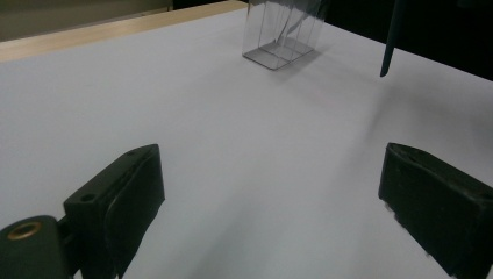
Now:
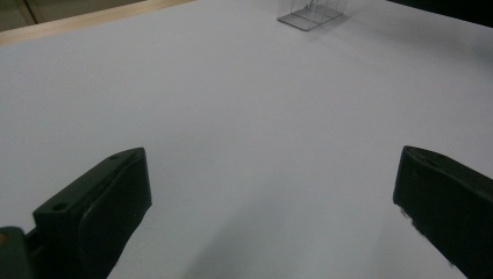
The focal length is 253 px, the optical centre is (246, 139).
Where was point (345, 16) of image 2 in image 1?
[316, 53]
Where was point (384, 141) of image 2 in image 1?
[358, 224]
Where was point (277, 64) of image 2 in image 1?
[237, 114]
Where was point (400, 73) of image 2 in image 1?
[374, 125]
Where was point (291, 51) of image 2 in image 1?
[255, 96]
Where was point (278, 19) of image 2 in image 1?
[243, 55]
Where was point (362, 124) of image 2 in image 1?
[332, 200]
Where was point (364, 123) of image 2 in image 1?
[335, 198]
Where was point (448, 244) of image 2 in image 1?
on the gripper
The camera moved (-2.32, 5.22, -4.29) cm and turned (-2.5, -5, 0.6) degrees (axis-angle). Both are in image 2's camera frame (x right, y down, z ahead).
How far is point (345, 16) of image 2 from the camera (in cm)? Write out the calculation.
Same point in image 1: (316, 53)
Lens distortion: small
Without the rotation = (316, 53) rotated by (2.5, 5, -0.6) degrees = (341, 37)
Parallax in y = 37 - 16 = 21 px
Pixels from centre = 37 - 139 = -102 px
Depth = (focal length * move down - pixels from centre * move ahead) / parallax = (253 * 5.22 - (-102) * (-4.29)) / 21 = (1320.66 - 437.58) / 21 = 883.08 / 21 = 42.1 cm
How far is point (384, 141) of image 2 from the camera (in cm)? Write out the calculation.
Same point in image 1: (358, 224)
Lens distortion: small
Without the rotation = (358, 224) rotated by (2.5, 5, -0.6) degrees = (385, 214)
Parallax in y = 214 - 141 = 73 px
Pixels from centre = 214 - 139 = 75 px
Depth = (focal length * move down - pixels from centre * move ahead) / parallax = (253 * 5.22 - 75 * (-4.29)) / 73 = (1320.66 - (-321.75)) / 73 = 1642.41 / 73 = 22.5 cm
